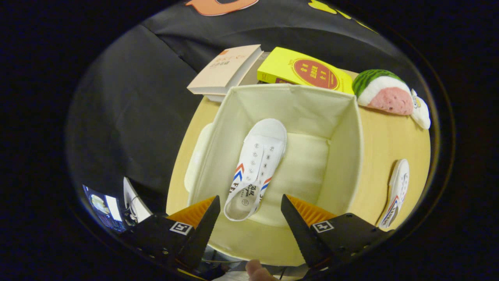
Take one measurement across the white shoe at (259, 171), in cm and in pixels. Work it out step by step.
Real size ≈ 7.1 cm
Edges: (237, 165), (272, 175)
Size in pixels = √((272 - 237)² + (175 - 165)²) = 36 px
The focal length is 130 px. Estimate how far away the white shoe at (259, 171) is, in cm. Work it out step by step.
Distance from the camera = focal length · real size / size in pixels = 130 · 7.1 / 36 = 25.6 cm
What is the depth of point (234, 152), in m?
0.246
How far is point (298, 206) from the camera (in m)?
0.109
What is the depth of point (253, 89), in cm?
18.6
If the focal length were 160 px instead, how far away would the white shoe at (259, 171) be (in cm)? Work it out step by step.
Distance from the camera = focal length · real size / size in pixels = 160 · 7.1 / 36 = 31.6 cm
